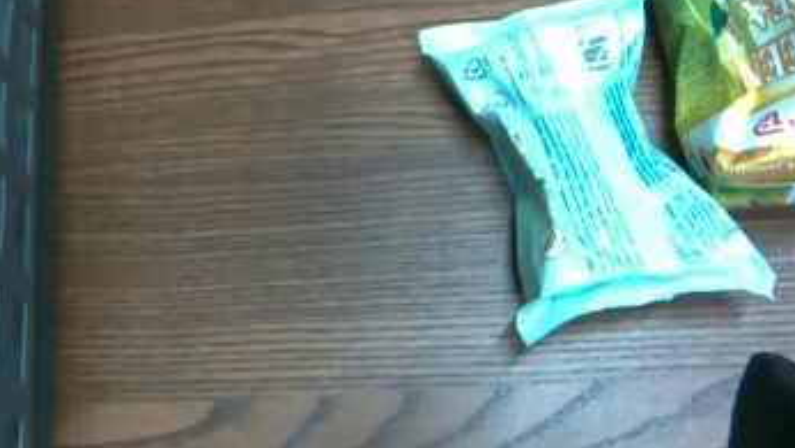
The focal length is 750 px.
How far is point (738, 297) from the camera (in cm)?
26.1
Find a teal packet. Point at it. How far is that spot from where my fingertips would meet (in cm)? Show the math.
Where the fingertips would meet: pixel (319, 394), depth ≈ 9.5 cm
Teal packet: pixel (633, 242), depth ≈ 23.9 cm
Forward = object depth - fingertip depth = 23.9 - 9.5 = 14.4 cm
Right of the fingertips ≈ 9.9 cm
Down from the fingertips ≈ 0.2 cm
Straight-line distance = √(forward² + right² + down²) = √(14.4² + 9.9² + 0.2²) = 17.5 cm
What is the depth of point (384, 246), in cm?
28.8
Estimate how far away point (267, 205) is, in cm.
30.3
